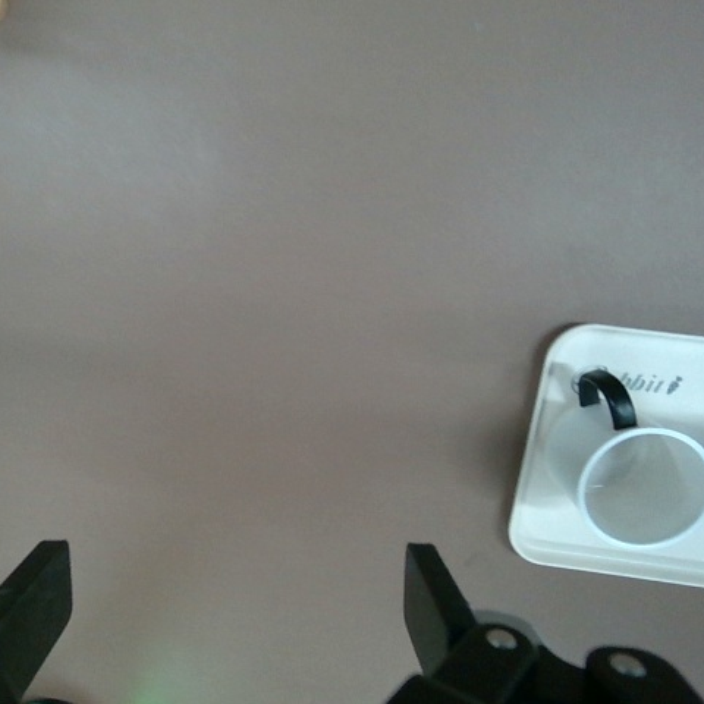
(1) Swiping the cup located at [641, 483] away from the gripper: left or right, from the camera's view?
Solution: right
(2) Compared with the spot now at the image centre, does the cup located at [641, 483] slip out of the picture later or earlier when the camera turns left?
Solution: earlier
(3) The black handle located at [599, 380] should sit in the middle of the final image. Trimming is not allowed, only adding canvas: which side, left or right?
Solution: right
